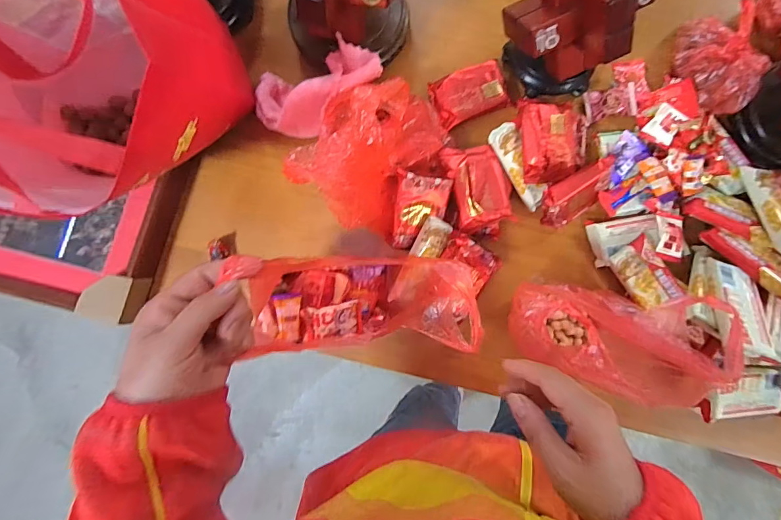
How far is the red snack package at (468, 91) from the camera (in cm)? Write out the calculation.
Opposite edges: (433, 106), (503, 75)
Actual size ≈ 12.2 cm
Size in the image = sqrt((503 - 433)^2 + (106 - 75)^2) = 77 px
Focal length ≈ 400 px
Distance = focal length * actual size / size in the image = 400 * 12.2 / 77 = 63.4 cm
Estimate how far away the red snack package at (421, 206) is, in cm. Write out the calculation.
Opposite edges: (421, 175), (407, 250)
Actual size ≈ 11.2 cm
Size in the image = sqrt((421 - 407)^2 + (250 - 175)^2) = 76 px
Distance = focal length * actual size / size in the image = 400 * 11.2 / 76 = 58.9 cm
